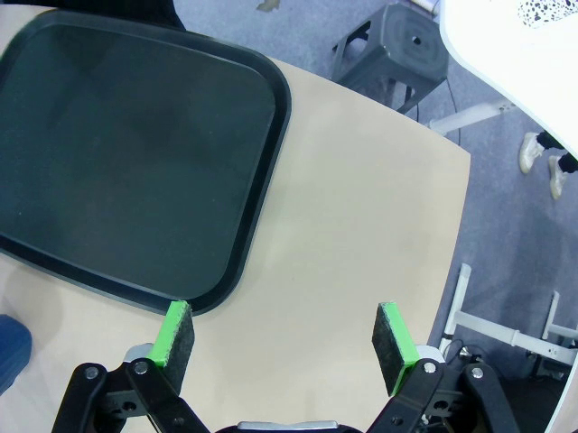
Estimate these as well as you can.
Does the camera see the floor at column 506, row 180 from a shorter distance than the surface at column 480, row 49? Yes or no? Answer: no
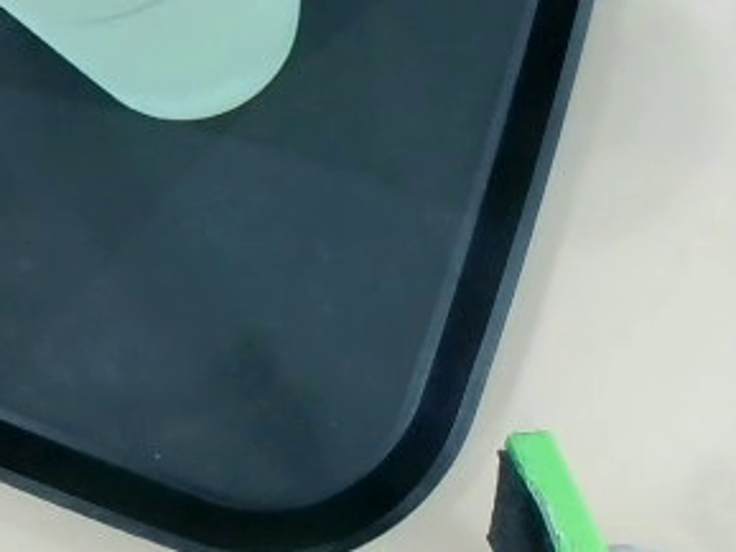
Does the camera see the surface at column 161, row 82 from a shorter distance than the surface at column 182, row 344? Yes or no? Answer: yes
